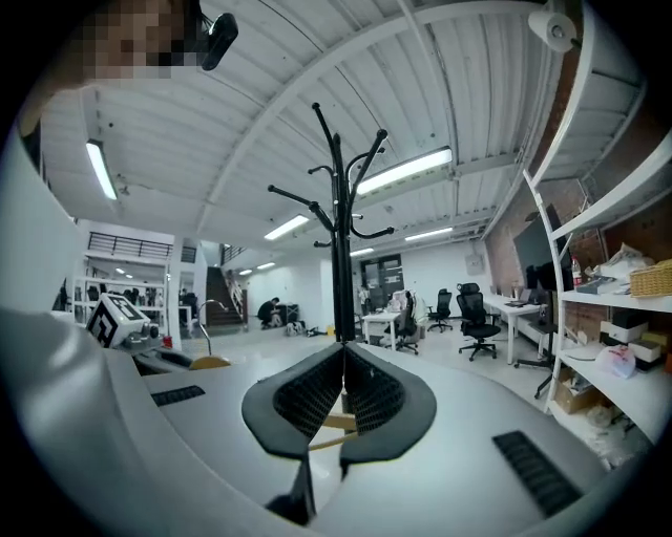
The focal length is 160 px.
- Compare the coat rack at pixel column 341, row 242 with the spot at column 289, row 159: which one is closer to the camera?
- The coat rack at pixel column 341, row 242.
- Where along the depth axis is the spot at column 370, row 260, counting from the camera?
- 588 cm.
- If I drew a straight line from the spot at column 257, row 176 to the coat rack at pixel column 341, row 242, how long would it be?
- 235 cm.
- closer one? the spot at column 257, row 176 / the spot at column 341, row 240
- The spot at column 341, row 240.
- distance the spot at column 370, row 260 and the spot at column 469, row 343
- 413 cm.
- Report the depth value at the spot at column 373, row 151.
- 28 cm.
